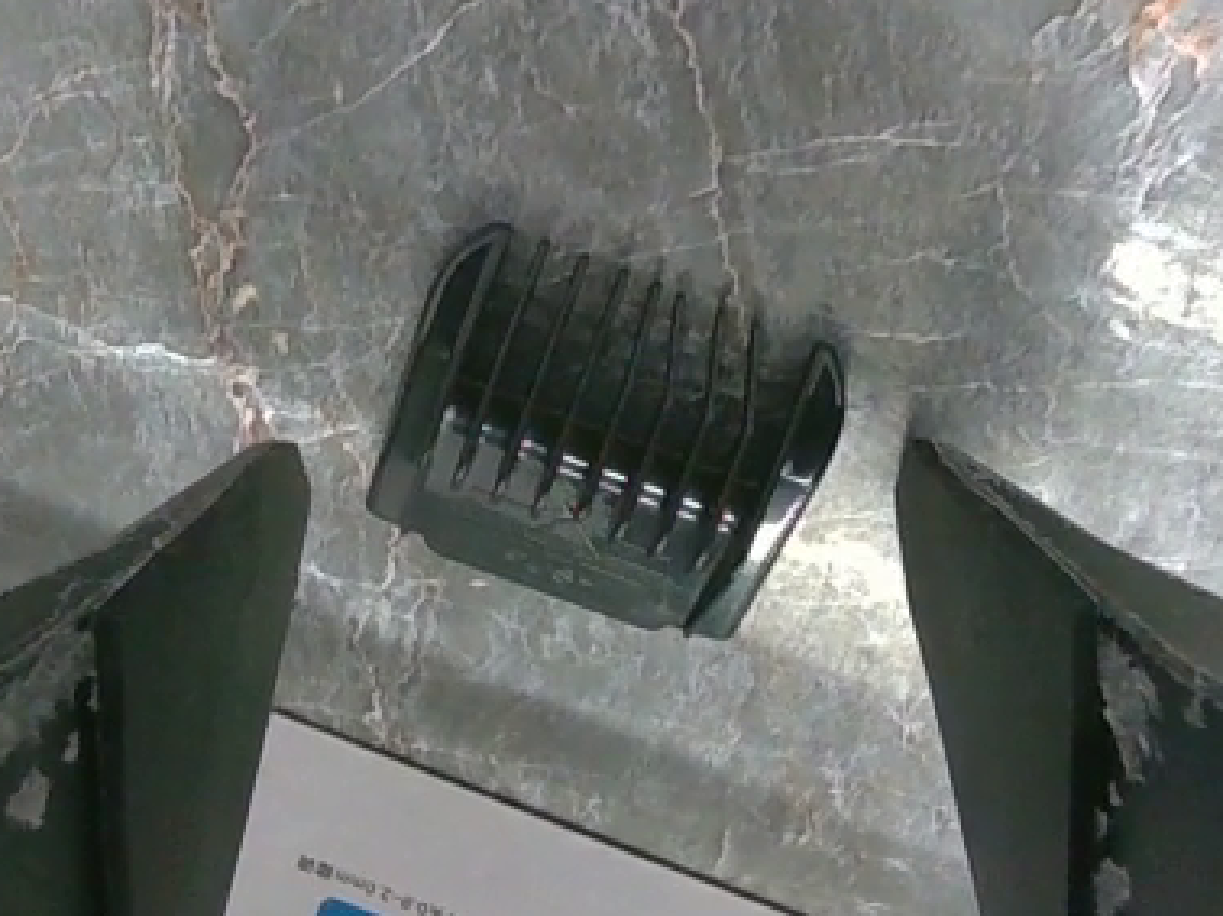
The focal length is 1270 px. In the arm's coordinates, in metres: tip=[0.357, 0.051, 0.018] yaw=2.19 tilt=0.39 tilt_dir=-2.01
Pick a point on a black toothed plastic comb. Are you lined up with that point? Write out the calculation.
Black toothed plastic comb: pixel (606, 448)
Spot straight below the gripper: (602, 468)
Gap right in the picture ≈ 0.001 m
Gap up in the picture ≈ 0.003 m
Picture right, in the arm's axes = (cos(yaw), sin(yaw)) = (cos(2.19), sin(2.19)) = (-0.580, 0.814)
Picture up, in the arm's axes = (-sin(yaw), cos(yaw)) = (-0.814, -0.580)
Move = gap right × picture right + gap up × picture up = 0.001 × (-0.580, 0.814) + 0.003 × (-0.814, -0.580) = (-0.003, -0.001) m
New position = tip + move = (0.357, 0.051) + (-0.003, -0.001) = (0.354, 0.050) m
Distance to move = √((-0.003)² + (-0.001)²) = 0.003 m
Lined up (within 0.02 m)? 0.003 < 0.02, so yes
